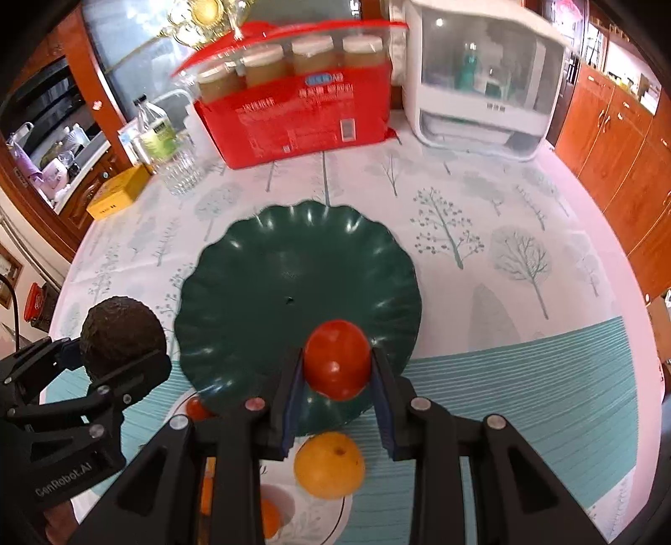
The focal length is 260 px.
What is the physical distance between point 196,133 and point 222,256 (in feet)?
1.001

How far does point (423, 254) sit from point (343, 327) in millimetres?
187

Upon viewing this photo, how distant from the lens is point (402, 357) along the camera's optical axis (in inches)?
7.44

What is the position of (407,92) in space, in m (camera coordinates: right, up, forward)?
(0.118, 0.328, 0.324)

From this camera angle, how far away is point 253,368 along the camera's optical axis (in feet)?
0.715

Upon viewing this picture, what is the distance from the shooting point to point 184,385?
0.220 meters

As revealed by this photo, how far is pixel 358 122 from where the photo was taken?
331mm

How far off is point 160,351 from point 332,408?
0.131 m

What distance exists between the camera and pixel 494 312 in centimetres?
22.2

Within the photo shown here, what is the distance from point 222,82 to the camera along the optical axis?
0.763 feet

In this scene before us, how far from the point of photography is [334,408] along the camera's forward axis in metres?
0.184

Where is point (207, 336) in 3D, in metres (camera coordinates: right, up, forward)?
(-0.128, -0.048, 0.229)

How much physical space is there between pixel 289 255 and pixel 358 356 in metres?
0.190

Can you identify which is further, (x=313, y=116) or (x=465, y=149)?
(x=465, y=149)

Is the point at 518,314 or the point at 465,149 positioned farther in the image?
the point at 465,149

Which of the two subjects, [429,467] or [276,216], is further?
[276,216]

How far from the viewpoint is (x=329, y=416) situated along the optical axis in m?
0.179

